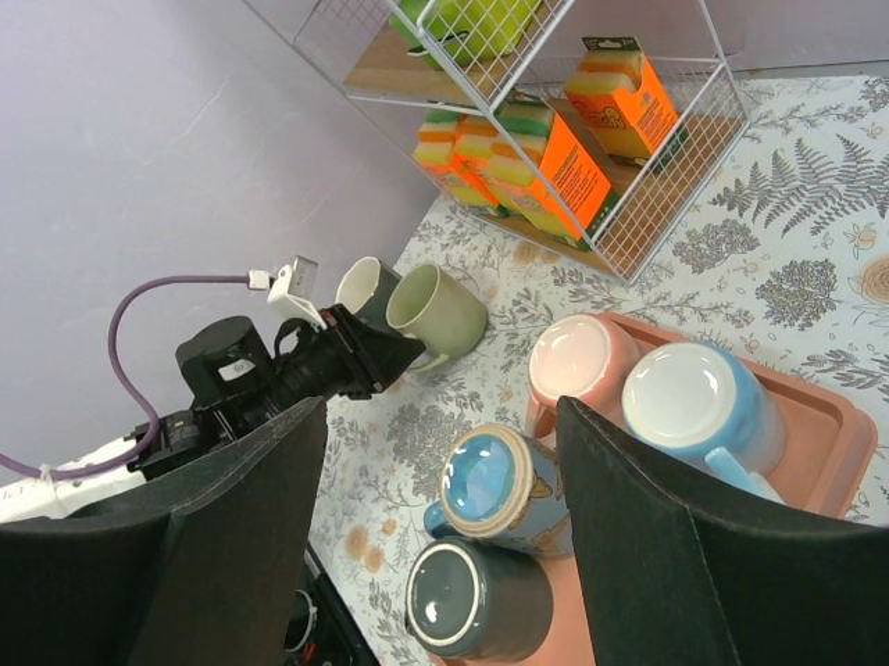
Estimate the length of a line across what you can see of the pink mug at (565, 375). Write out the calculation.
True span: about 7.4 cm
Edges: (530, 373), (624, 379)
Apparent span = sqrt((624 - 530)^2 + (379 - 373)^2) = 94 px
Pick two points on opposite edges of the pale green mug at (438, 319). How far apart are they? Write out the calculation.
True span: about 11.5 cm
Edges: (412, 271), (459, 357)
Apparent span = sqrt((459 - 412)^2 + (357 - 271)^2) = 98 px
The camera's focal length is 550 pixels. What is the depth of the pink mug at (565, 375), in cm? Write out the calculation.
Distance = focal length * true span / apparent span = 550 * 7.4 / 94 = 43.3 cm
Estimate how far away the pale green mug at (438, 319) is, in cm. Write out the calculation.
Distance = focal length * true span / apparent span = 550 * 11.5 / 98 = 64.5 cm
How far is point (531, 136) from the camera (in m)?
0.500
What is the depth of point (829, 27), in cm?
46.7
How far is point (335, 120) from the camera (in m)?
0.773
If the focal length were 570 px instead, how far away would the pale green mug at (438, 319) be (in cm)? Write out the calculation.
Distance = focal length * true span / apparent span = 570 * 11.5 / 98 = 66.9 cm
